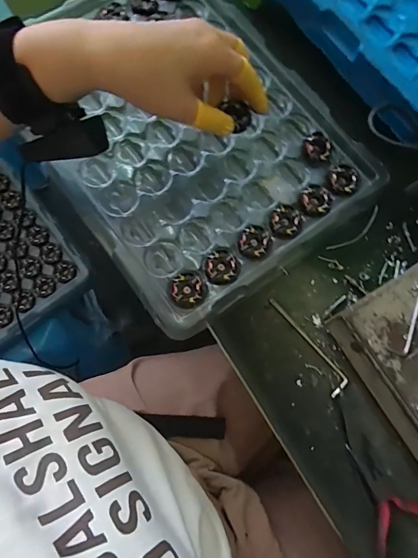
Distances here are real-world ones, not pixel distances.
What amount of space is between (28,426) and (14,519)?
56mm

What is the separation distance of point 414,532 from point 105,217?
15.26 inches

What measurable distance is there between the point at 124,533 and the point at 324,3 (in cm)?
46.5

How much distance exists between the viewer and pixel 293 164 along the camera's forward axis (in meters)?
0.402

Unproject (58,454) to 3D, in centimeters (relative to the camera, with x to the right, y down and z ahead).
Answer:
(-9.4, 10.9, 24.2)

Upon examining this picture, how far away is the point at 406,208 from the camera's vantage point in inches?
16.02

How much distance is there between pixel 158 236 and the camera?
37.4cm

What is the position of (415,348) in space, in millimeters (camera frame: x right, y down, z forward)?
(168, 57, 315)

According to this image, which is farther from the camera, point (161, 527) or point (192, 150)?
point (192, 150)

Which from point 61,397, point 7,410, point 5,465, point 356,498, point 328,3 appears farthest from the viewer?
point 328,3

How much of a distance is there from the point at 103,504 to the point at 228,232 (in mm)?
246

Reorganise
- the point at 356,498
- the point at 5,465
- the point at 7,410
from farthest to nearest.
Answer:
the point at 356,498
the point at 7,410
the point at 5,465

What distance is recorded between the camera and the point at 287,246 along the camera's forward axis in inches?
14.36

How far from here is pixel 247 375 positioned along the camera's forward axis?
0.354 meters

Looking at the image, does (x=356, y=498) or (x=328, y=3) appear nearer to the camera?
(x=356, y=498)

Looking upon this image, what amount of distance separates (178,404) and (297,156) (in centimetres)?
32.2

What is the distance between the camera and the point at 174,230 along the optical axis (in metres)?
0.378

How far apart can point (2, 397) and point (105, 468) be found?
0.264 feet

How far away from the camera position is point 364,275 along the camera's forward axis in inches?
15.09

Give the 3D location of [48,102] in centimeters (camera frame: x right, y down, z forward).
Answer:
(-12.2, -13.4, 29.4)

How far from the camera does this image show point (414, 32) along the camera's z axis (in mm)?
361

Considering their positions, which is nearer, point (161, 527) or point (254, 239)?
point (161, 527)

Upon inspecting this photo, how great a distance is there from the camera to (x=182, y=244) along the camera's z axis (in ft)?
1.235
